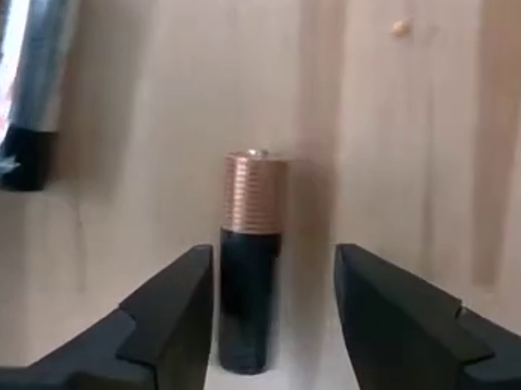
From the jaws, how far left or right is the silvery battery?
a) 5.0 cm to the left
b) 5.0 cm to the right
a
How far is the silvery battery from me, looking through this camera?
a) 9.3 cm
b) 3.6 cm
c) 5.8 cm
a
